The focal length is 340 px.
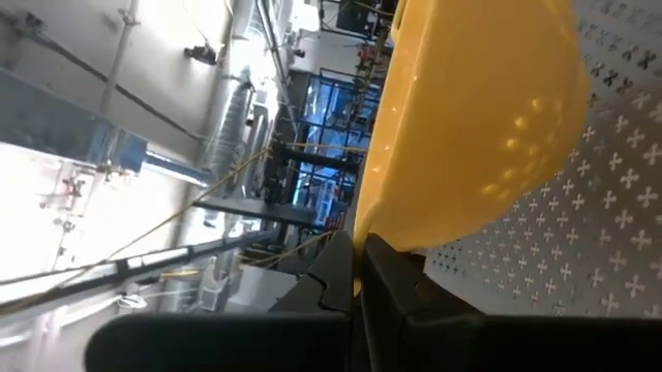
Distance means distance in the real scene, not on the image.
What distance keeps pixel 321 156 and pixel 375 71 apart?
12.386 ft

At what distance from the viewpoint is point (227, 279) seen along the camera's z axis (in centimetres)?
514.1

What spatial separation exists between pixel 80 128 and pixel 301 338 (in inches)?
112.14

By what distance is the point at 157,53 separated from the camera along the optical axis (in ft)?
11.09

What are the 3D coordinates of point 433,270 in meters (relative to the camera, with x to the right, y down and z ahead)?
(0.095, 0.073, 0.302)

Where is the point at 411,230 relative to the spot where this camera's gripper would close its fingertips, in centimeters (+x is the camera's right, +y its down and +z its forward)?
(1.9, -0.4, 0.9)

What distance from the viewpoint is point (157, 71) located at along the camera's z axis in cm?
342.8

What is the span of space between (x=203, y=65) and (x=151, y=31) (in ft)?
3.14

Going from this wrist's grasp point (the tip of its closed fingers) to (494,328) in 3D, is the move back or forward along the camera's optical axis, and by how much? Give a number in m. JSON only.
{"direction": "back", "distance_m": 0.070}

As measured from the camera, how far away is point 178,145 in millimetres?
3995

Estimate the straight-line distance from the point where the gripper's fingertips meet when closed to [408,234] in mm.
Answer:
20

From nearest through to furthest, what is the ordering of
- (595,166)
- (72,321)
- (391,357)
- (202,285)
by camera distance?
(391,357)
(595,166)
(72,321)
(202,285)

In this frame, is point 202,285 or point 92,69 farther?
point 202,285

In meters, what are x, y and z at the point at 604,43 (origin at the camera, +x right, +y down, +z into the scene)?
(0.128, -0.068, 0.154)

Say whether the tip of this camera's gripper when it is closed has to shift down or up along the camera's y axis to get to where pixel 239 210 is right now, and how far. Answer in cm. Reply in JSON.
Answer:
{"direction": "down", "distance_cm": 4.6}

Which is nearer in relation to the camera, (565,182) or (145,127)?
(565,182)

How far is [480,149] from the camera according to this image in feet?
0.34

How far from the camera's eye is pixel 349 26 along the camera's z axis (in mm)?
4417

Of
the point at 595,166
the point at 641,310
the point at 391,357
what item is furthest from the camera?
the point at 595,166

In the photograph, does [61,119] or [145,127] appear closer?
[61,119]

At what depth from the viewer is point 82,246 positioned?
277.0 cm

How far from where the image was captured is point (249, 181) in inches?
210.83

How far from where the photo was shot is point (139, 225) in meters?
3.42

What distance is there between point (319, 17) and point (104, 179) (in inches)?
139.25

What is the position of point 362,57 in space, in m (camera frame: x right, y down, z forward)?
(0.495, -1.930, 4.876)

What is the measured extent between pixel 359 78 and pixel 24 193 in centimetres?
403.7

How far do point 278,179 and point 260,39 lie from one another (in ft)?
12.62
